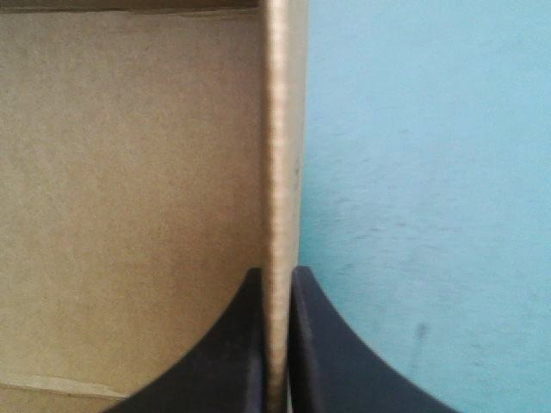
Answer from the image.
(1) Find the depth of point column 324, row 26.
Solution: 327 millimeters
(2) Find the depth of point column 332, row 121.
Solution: 321 millimeters
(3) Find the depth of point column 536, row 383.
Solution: 291 millimeters
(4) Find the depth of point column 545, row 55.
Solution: 316 millimeters
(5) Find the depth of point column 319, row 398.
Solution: 62 millimeters
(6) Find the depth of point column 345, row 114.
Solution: 321 millimeters
